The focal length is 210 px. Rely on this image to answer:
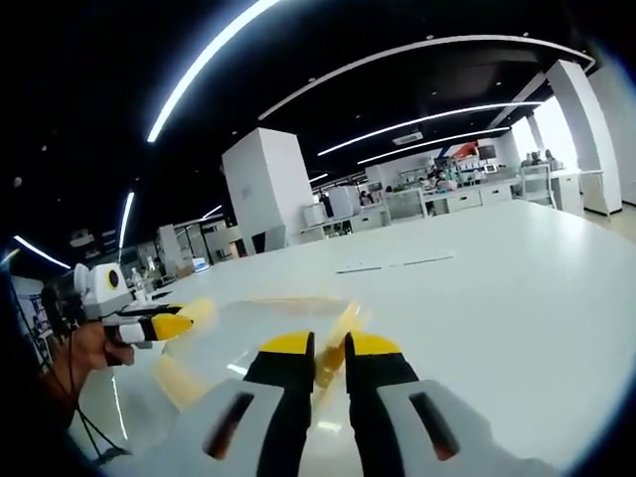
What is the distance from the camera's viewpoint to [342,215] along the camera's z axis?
2776 mm

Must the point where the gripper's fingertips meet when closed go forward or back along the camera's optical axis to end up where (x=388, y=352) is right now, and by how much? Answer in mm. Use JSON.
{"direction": "back", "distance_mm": 34}

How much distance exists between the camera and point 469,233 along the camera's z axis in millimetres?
519

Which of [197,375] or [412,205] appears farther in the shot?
[412,205]

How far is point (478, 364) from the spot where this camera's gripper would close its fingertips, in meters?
0.140

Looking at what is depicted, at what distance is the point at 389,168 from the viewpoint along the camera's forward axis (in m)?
5.618

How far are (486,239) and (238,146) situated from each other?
150.60 inches

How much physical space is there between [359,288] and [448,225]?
49.6 centimetres

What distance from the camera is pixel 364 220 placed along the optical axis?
8.324 ft

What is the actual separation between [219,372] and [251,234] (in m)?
3.470

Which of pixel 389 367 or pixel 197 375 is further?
pixel 197 375

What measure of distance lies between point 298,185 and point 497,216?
3338 mm

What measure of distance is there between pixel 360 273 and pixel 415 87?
4197 millimetres

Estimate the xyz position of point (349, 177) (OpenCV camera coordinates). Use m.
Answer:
(0.556, -1.891, 5.871)

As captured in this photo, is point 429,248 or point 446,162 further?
point 446,162

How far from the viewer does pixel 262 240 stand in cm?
292.8

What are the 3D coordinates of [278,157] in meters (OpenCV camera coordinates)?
(-0.867, -1.432, 3.250)

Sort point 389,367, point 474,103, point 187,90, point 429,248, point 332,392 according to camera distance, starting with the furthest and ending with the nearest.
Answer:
point 474,103
point 187,90
point 429,248
point 332,392
point 389,367

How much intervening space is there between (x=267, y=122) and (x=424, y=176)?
171.82 inches

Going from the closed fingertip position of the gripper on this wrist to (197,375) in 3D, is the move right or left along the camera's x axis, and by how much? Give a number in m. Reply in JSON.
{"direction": "left", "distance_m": 0.185}

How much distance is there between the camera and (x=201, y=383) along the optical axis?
0.572ft

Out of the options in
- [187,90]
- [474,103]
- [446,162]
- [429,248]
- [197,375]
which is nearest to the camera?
[197,375]

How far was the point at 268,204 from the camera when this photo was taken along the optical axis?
10.245 feet

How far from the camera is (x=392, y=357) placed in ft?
0.295

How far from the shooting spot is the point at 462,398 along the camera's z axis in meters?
0.107

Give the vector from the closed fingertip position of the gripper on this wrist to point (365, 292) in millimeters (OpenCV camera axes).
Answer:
(55, 40, 256)

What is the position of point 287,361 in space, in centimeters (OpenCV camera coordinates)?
(-2.1, 5.8, 8.9)
